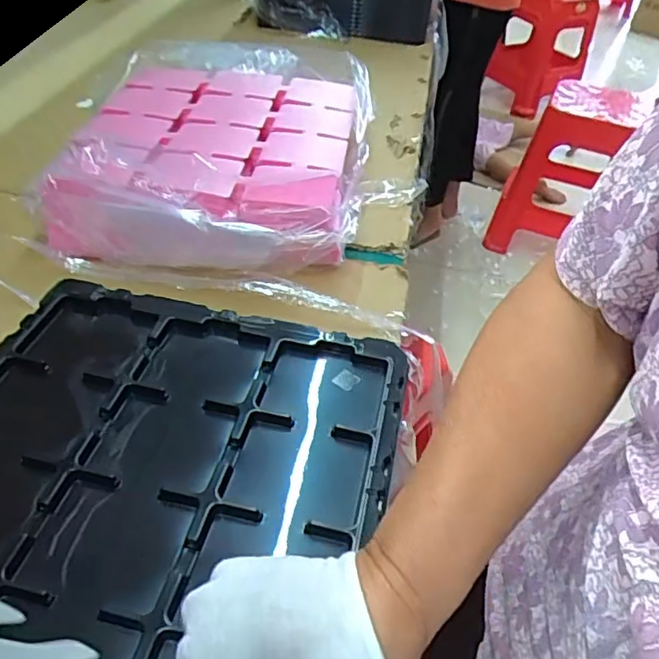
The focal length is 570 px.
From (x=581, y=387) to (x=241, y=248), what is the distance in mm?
345

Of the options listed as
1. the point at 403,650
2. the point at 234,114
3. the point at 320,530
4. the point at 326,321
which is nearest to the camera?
the point at 403,650

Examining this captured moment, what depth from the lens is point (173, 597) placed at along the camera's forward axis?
34.5 cm

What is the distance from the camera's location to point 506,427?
309mm

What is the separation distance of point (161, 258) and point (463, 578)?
1.371ft

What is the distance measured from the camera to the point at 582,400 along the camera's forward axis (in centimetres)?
30.7

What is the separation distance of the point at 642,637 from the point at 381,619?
0.124 metres

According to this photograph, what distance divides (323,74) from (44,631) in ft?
2.451

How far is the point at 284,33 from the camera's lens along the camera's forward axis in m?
1.254

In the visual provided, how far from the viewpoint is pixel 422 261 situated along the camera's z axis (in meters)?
1.818

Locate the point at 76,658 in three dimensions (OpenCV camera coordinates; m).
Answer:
(-0.143, 0.185, 0.320)

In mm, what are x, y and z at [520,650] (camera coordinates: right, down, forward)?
(127, 213, 377)

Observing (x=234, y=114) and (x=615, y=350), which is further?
(x=234, y=114)

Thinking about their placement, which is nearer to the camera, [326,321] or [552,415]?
[552,415]

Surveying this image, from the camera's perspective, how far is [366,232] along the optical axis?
0.642 m

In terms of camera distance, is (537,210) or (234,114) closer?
(234,114)

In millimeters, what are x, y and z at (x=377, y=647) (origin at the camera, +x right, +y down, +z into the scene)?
(24, 155, 277)

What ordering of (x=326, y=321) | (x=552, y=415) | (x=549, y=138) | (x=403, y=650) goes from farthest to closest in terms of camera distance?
(x=549, y=138) → (x=326, y=321) → (x=552, y=415) → (x=403, y=650)

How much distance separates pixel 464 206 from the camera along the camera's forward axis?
204.0cm

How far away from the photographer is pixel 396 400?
46.2cm

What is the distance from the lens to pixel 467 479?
0.975 feet

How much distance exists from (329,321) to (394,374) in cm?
9.2

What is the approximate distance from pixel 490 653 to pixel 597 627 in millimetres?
177
